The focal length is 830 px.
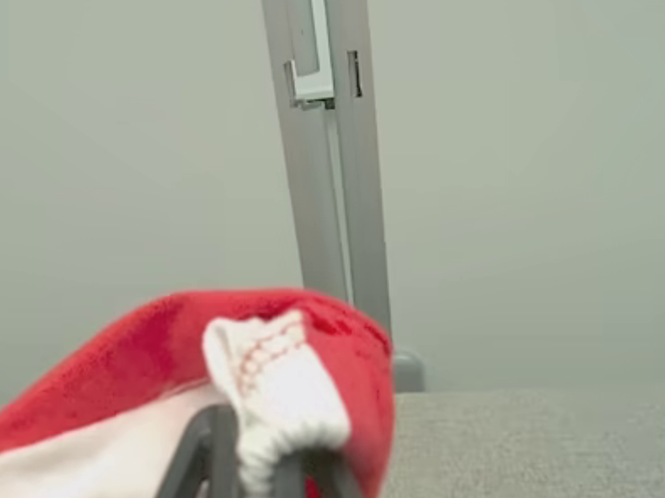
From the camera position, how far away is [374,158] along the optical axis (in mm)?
693

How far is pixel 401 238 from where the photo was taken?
0.71m

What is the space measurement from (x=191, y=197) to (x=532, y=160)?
0.28m

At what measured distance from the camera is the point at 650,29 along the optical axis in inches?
25.01

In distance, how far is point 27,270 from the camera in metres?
0.76

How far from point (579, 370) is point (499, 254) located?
0.420 ft

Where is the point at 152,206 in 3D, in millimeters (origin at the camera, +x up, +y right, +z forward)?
(37, -157, 720)

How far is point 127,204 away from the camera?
2.368 ft

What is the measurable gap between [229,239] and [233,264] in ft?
0.08

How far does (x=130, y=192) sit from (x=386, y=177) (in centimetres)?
21.9

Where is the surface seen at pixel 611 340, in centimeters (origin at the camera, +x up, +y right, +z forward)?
(-7.9, 23.1, 72.3)

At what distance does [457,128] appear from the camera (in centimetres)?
67.8

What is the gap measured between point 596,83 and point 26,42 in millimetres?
444

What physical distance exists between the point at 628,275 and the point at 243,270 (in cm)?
31.3

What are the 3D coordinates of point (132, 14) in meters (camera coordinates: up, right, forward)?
(0.183, -0.158, 0.664)

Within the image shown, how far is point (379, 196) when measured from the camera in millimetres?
704

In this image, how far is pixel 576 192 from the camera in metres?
0.68

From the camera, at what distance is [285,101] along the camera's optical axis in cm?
67.9
